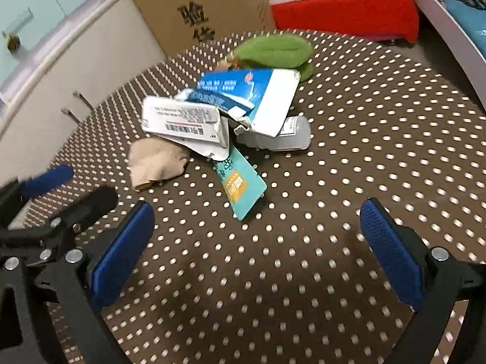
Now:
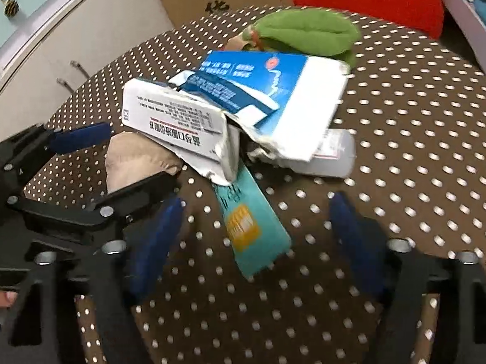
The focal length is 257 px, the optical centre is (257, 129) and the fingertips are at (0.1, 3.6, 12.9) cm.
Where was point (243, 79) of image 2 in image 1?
[230, 91]
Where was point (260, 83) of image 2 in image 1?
[242, 92]
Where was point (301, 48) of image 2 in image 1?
[268, 64]
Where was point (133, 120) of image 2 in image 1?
[152, 126]
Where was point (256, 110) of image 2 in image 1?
[239, 109]
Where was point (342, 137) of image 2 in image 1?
[297, 119]
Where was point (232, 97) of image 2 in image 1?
[222, 103]
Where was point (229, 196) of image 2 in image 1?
[225, 167]
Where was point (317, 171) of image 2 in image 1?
[284, 146]
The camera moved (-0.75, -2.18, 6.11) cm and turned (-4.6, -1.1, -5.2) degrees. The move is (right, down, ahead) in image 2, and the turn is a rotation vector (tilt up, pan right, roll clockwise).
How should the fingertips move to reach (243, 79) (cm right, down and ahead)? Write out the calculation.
In image 1: (230, 91)
Lens distortion: too large to triangulate
Estimated depth ≈ 15.5 cm
Right of the camera = (x − centre x) × depth / focal length = (243 − 257) × 15.5 / 257 = -0.8 cm
Down from the camera = (y − centre y) × depth / focal length = (79 − 129) × 15.5 / 257 = -3.0 cm
Offset = (right, down, depth) − fingertips = (-0.8, -3.0, 15.5) − (0.1, 3.6, 12.9) = (-0.9, -6.6, 2.6) cm
Is that point where the fingertips would close? no
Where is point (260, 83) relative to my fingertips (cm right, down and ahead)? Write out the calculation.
In image 1: (242, 92)
Lens distortion: small
Corrected for the turn = (242, 92) rotated by (4.6, 1.1, 5.2) degrees = (251, 70)
Shift in y = 70 − 83 = -13 px
Pixels from centre = 70 − 129 = -59 px
Depth = (focal length × move down − pixels from centre × move ahead) / shift = (257 × (-2.18) − (-59) × 6.11) / (-13) = (-560.26 − (-360.49)) / (-13) = -199.77 / (-13) = 15.4 cm
Right of the camera = (x − centre x) × depth / focal length = (260 − 257) × 15.4 / 257 = 0.2 cm
Down from the camera = (y − centre y) × depth / focal length = (83 − 129) × 15.4 / 257 = -2.8 cm
Offset = (right, down, depth) − fingertips = (0.2, -2.8, 15.4) − (0.1, 3.6, 12.9) = (0.1, -6.4, 2.5) cm
Is that point where the fingertips would close? no
